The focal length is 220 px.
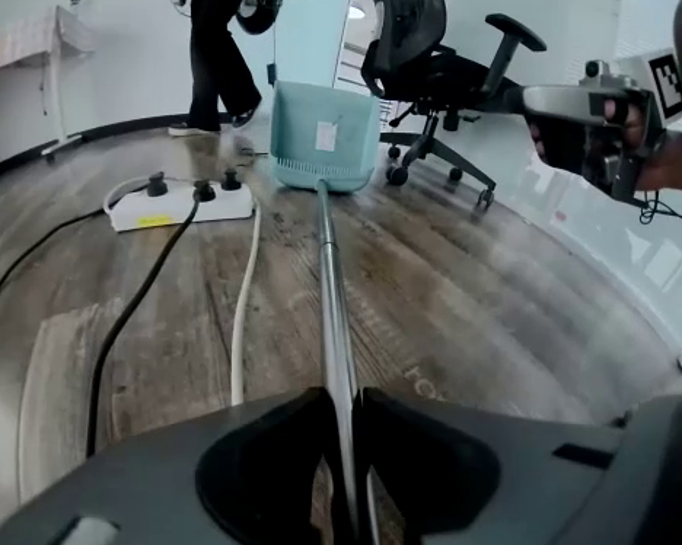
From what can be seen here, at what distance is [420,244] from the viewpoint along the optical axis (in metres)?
0.378

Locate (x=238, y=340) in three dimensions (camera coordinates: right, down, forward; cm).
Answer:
(-8.5, 5.6, 16.8)

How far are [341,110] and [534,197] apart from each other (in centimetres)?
97.1

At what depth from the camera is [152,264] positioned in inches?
8.42

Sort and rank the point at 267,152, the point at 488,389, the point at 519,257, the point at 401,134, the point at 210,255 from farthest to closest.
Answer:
the point at 401,134 → the point at 267,152 → the point at 519,257 → the point at 210,255 → the point at 488,389

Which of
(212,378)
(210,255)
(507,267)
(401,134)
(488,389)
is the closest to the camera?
(212,378)

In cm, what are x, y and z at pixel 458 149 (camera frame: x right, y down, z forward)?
(65.1, -69.2, 106.6)

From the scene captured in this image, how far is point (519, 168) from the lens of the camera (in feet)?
2.752

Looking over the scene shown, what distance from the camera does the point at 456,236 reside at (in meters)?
0.443

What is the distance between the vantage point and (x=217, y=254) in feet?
0.825

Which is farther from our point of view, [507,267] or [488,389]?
[507,267]

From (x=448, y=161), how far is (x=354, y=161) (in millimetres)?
537

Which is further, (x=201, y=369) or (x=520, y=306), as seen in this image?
(x=520, y=306)

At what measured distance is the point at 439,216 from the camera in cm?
52.2

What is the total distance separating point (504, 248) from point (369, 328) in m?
0.461

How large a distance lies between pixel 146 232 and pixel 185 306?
18.1 centimetres

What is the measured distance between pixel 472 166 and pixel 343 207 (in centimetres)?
66.7

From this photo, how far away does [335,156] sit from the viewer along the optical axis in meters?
0.504

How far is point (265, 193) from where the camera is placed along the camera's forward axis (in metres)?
0.433

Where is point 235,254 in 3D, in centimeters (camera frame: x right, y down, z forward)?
(-13.2, -2.4, 25.9)

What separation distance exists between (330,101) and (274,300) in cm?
47.3

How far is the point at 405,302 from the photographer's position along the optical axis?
0.820 ft

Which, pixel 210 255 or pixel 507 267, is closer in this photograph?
pixel 210 255
